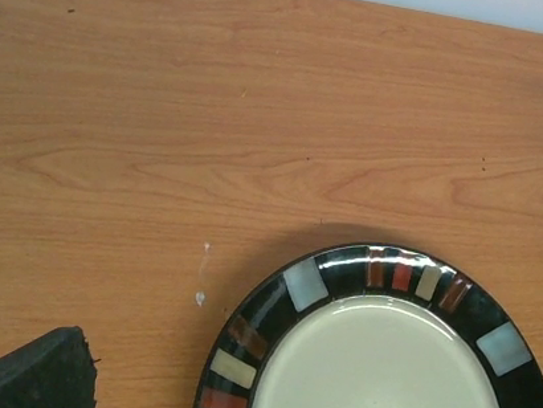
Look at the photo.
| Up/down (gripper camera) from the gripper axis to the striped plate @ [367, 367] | Down. |
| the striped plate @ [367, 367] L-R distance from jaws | Right 2.0cm. |
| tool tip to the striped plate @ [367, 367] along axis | 16.9cm. |
